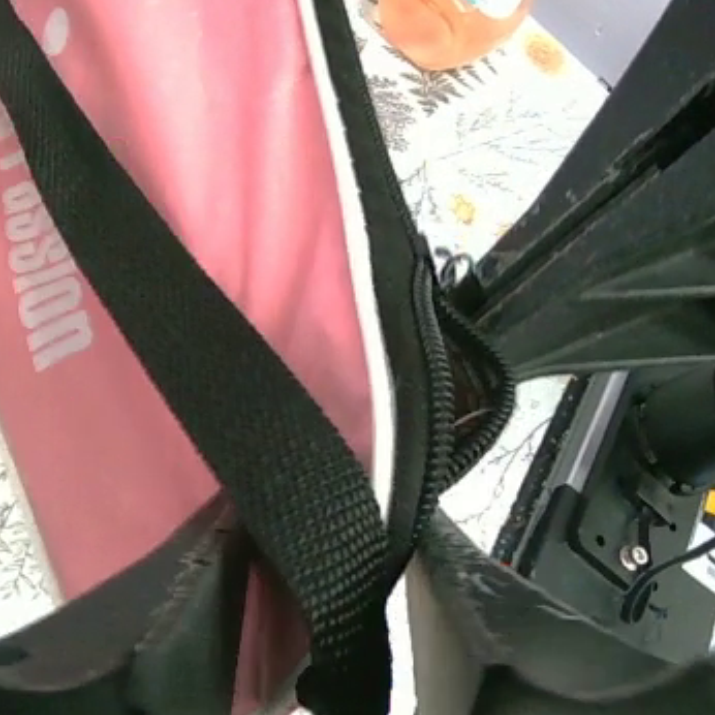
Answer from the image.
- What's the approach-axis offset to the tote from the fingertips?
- Around 8 cm.
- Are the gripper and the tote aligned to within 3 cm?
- No.
